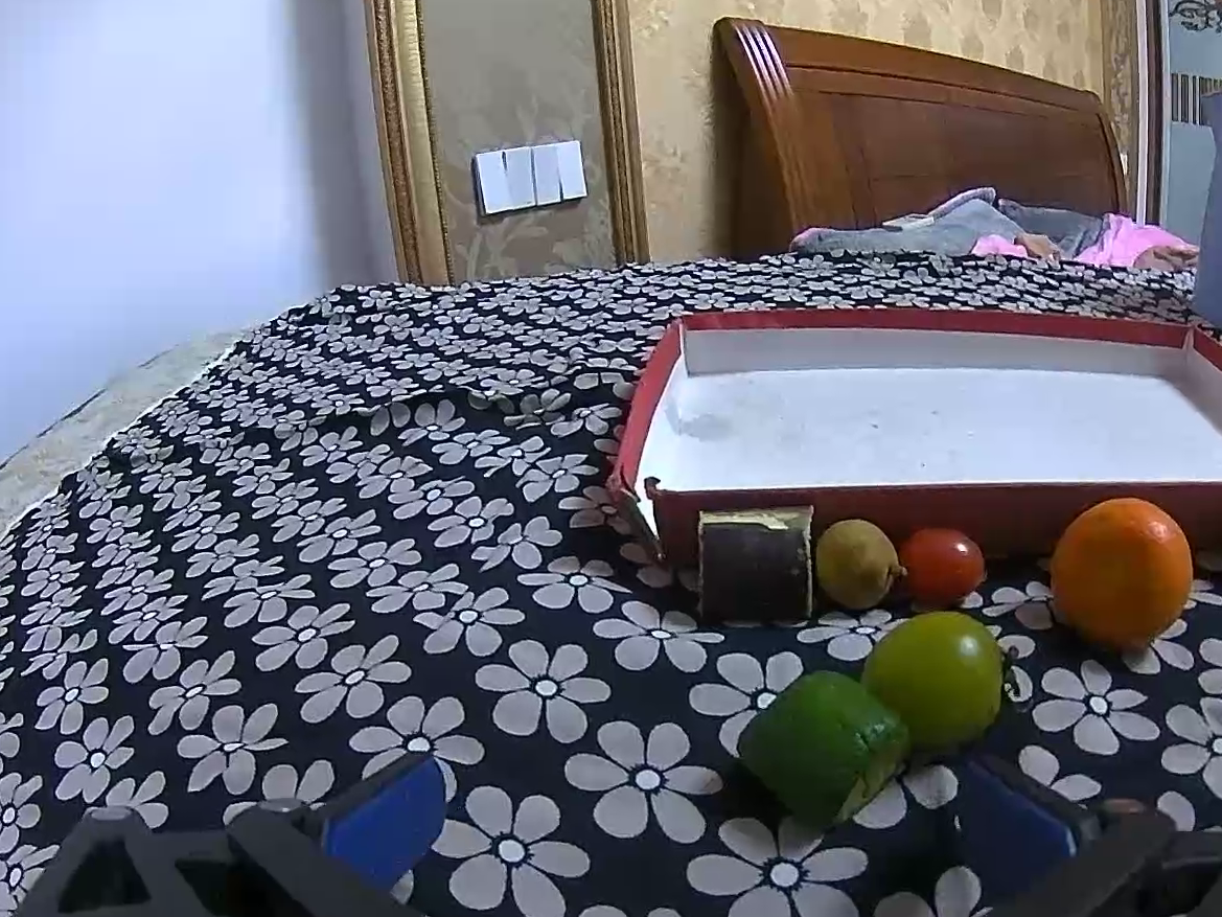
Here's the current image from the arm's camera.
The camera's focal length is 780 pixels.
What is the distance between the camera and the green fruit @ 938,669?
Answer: 0.175 metres
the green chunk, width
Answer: 0.031 metres
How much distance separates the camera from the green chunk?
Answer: 0.165 metres
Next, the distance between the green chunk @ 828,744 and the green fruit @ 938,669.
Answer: 0.033 metres
